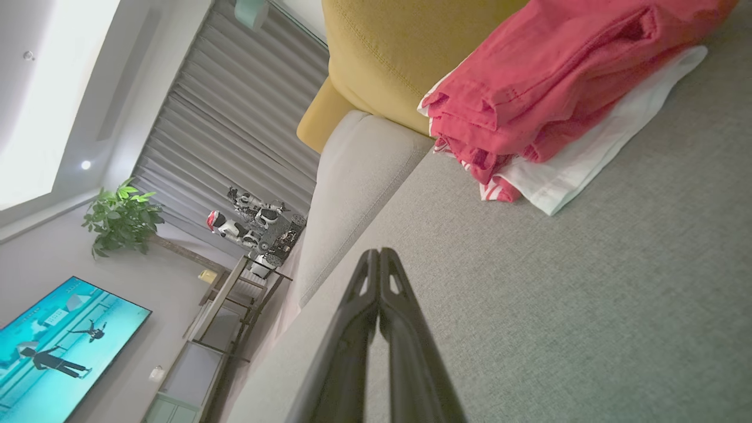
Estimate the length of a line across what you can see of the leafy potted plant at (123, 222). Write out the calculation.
Physical size ≈ 63.1 cm
Opposite edges: (112, 191), (133, 249)
Size in pixels = √((133 - 112)² + (249 - 191)²) = 62 px
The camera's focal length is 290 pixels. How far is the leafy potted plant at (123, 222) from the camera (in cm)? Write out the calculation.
Distance = focal length × physical size / size in pixels = 290 × 63.1 / 62 = 295.1 cm
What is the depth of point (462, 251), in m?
0.240
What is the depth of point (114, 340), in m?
2.225
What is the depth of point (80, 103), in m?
2.389
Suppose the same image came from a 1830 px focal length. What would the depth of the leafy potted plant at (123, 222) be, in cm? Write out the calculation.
Distance = focal length × physical size / size in pixels = 1830 × 63.1 / 62 = 1862.5 cm
